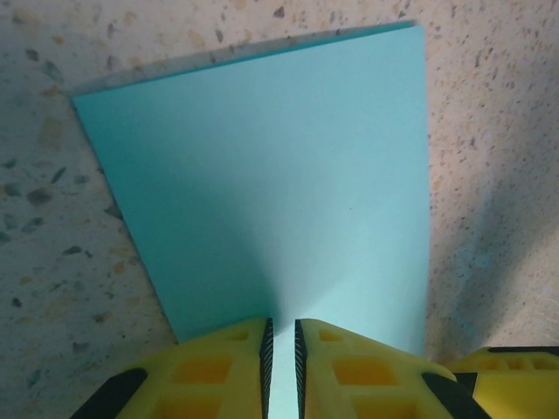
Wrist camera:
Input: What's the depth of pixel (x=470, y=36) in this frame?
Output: That's 4.7 inches.
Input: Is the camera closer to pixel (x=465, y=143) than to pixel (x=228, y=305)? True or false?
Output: false
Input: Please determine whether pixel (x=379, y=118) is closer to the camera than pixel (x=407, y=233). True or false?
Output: true
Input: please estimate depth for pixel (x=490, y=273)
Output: The camera is 7.6 inches from pixel (x=490, y=273).
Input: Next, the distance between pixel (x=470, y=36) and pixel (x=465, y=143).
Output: ~1.6 inches
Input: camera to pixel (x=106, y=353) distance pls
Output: Estimated at 2.9 inches.
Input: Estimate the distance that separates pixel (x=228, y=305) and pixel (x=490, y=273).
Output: I'd say 6.7 inches.
